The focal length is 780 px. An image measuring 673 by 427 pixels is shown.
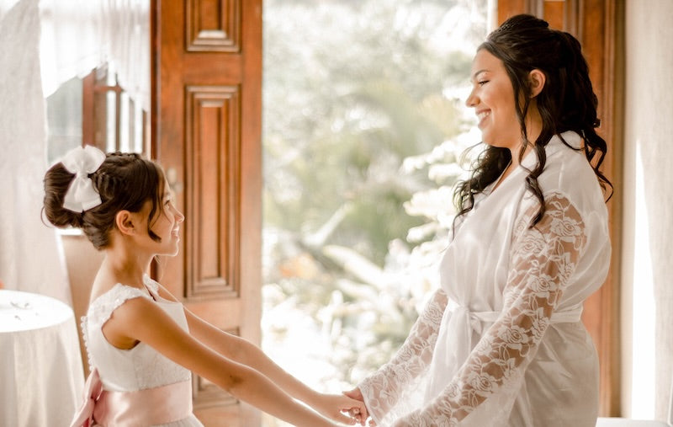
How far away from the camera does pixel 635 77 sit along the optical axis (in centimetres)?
328

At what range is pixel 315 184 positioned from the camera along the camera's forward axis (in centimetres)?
757

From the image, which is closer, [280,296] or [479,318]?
[479,318]

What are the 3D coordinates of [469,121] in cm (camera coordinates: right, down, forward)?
(98, -67, 570)

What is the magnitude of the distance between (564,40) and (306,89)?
6062 millimetres

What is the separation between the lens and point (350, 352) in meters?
6.51

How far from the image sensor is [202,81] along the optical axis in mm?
3395

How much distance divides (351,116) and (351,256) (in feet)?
4.58

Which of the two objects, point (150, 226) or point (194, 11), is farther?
point (194, 11)

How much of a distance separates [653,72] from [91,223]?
2.31 meters

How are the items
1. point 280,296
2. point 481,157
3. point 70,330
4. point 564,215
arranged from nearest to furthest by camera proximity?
point 564,215 < point 481,157 < point 70,330 < point 280,296

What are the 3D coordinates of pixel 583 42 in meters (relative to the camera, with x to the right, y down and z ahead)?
(1.10, -0.76, 3.45)

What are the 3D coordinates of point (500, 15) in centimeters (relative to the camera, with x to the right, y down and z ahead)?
(75, -90, 354)

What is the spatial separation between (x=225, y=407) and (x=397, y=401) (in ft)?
5.72

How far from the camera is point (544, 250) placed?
4.96 ft

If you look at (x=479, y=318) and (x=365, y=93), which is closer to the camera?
(x=479, y=318)

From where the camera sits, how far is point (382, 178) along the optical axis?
7.44m

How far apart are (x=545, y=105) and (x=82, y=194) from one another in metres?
1.01

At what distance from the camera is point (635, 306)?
3250 millimetres

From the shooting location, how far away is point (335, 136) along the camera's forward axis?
7570 mm

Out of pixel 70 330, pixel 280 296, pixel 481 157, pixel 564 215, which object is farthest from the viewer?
pixel 280 296

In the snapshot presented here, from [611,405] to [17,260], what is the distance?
9.11ft

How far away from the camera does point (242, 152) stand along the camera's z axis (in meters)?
3.46
